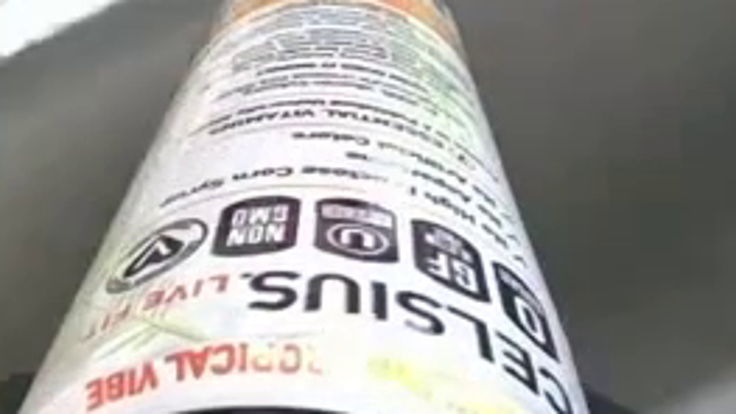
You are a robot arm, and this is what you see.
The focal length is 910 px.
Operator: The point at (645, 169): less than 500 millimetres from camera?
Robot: Yes
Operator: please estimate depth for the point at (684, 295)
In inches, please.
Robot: Somewhere near 15.9 inches.
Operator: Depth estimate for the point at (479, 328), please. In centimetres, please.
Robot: 8.1 centimetres.
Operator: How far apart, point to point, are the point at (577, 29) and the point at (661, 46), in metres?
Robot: Looks like 0.035 metres.
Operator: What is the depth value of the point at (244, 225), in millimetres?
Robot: 86 millimetres.
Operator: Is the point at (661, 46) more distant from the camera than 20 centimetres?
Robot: Yes
